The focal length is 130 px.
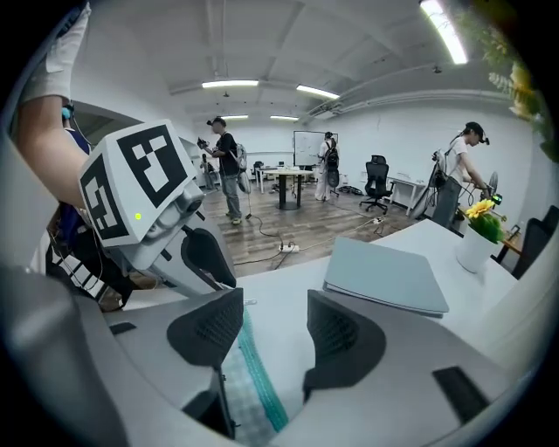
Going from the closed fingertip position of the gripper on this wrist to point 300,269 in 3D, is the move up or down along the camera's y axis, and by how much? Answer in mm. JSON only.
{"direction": "down", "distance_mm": 25}

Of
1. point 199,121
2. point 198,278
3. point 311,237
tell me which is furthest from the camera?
point 199,121

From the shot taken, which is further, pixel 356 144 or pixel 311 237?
pixel 356 144

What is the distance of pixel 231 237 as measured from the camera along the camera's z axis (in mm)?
1672

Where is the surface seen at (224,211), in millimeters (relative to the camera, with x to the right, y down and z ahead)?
(-1019, -248, 2507)

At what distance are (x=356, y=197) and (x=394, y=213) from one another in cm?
107.7

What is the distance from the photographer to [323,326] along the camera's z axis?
0.077m

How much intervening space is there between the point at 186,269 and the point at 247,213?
2327mm

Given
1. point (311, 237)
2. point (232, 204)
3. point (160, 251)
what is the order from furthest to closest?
1. point (232, 204)
2. point (311, 237)
3. point (160, 251)

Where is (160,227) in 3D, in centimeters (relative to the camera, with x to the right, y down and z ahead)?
(-9.6, 0.3, 8.8)

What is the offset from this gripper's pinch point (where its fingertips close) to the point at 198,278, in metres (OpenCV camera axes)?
(-0.071, 0.002, 0.009)

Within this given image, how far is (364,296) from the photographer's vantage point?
0.149 m

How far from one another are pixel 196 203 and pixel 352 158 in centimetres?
452.4

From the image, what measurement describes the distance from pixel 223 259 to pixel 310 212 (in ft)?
7.576

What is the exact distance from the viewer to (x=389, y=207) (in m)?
2.571

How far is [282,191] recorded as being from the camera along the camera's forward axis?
8.413 feet

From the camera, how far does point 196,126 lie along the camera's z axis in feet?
11.871

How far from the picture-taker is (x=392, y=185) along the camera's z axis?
2.133 metres

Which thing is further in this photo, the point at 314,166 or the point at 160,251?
the point at 314,166

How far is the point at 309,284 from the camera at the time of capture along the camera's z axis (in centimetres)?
19.1

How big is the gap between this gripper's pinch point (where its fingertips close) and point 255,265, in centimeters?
119.5

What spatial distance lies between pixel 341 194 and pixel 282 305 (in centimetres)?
383.3

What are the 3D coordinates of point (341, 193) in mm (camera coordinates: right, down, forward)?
(1871, -885, 3505)

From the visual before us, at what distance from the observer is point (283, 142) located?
4.706 meters

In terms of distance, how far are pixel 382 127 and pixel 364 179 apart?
1474 mm

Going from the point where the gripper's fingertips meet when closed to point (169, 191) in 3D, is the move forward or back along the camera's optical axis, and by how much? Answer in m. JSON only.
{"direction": "back", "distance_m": 0.021}

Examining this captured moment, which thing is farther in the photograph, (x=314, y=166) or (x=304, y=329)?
(x=314, y=166)
